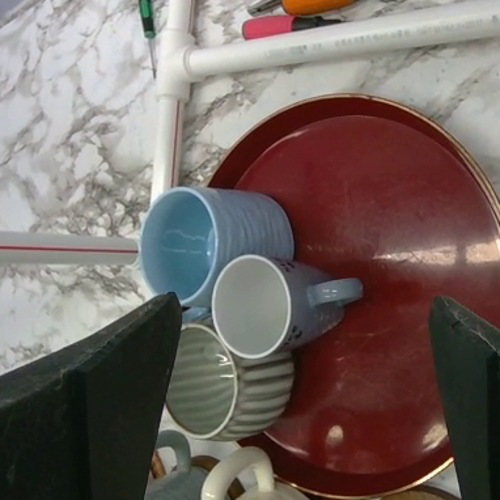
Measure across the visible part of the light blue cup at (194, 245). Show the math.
Physical span: about 11.9 cm
Edge pixels: (144, 277), (270, 199)
Span in pixels = sqrt((270 - 144)^2 + (277 - 199)^2) = 148 px
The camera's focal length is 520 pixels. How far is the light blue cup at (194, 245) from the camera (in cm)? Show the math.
Depth = focal length * physical span / span in pixels = 520 * 11.9 / 148 = 41.8 cm
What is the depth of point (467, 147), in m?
0.361
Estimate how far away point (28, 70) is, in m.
0.715
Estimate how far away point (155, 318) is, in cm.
12.8
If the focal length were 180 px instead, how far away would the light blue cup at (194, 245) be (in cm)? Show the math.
Depth = focal length * physical span / span in pixels = 180 * 11.9 / 148 = 14.5 cm
